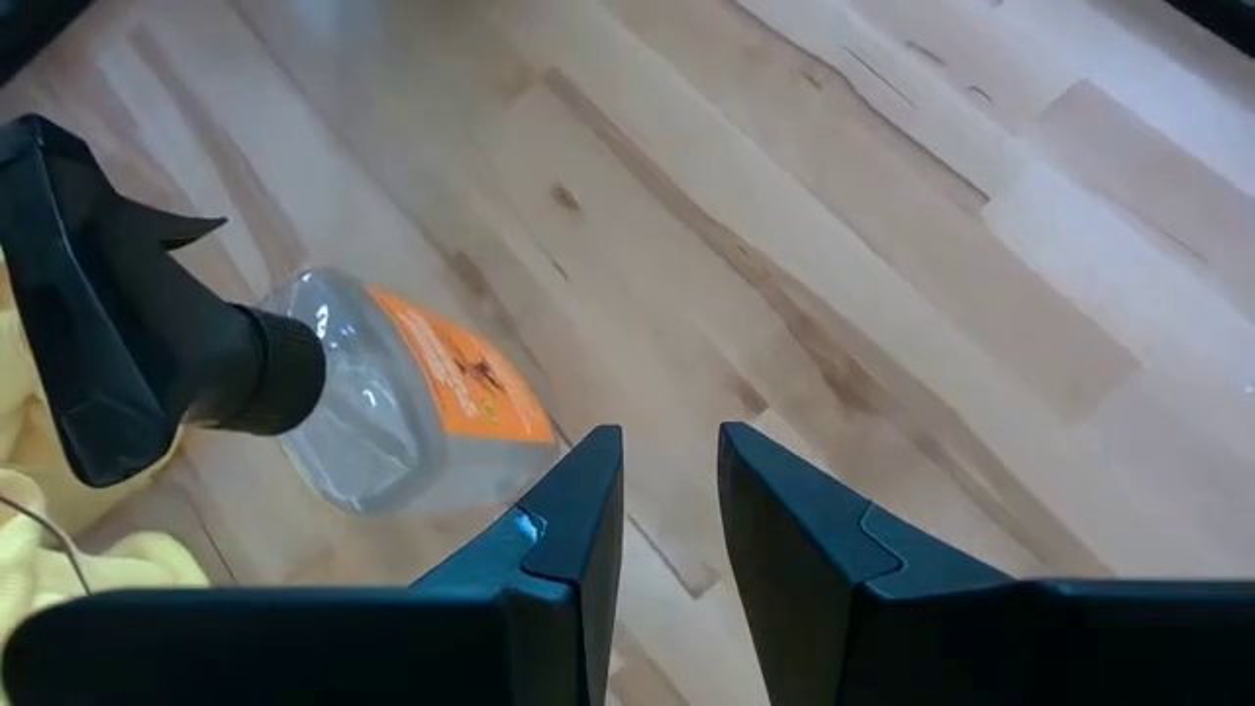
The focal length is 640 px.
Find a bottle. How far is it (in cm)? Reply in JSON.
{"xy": [424, 434], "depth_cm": 19.6}
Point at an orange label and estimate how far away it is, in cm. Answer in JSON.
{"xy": [481, 393], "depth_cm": 24.8}
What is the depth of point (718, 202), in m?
0.333
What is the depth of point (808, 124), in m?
0.330
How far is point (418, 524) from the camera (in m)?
0.333
